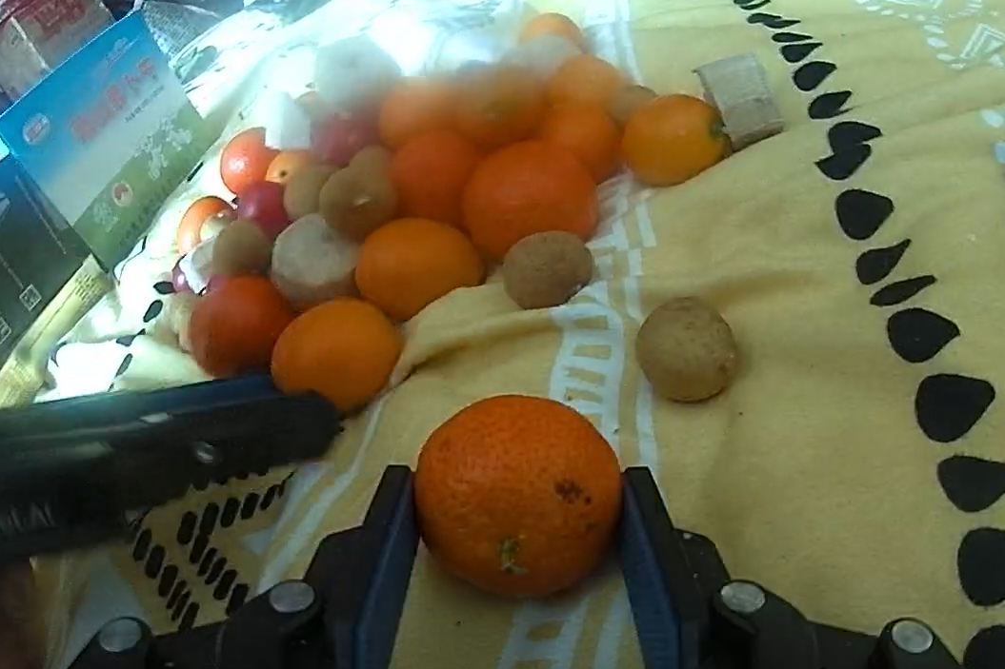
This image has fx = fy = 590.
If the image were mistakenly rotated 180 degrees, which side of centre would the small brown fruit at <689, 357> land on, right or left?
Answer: left
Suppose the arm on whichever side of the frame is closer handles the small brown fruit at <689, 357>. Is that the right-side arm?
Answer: yes
